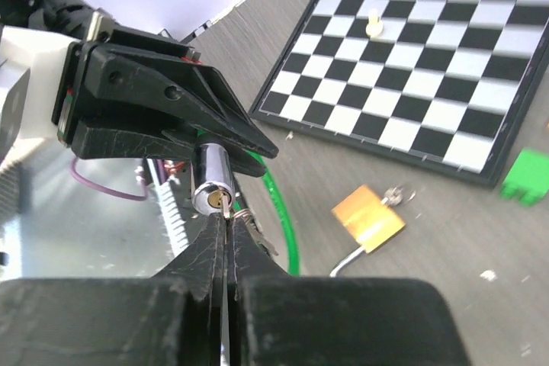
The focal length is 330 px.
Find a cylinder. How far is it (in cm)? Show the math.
Location: (212, 179)
Edges: (192, 179), (233, 178)
Size in the image = sqrt((233 - 192)^2 + (179 - 178)^2) = 41 px
True size ≈ 2.2 cm
Distance from the camera = focal length * true size / size in the image = 330 * 2.2 / 41 = 17.7 cm
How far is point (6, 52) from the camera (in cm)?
14.6
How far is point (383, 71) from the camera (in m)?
0.42
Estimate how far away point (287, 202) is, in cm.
44.1
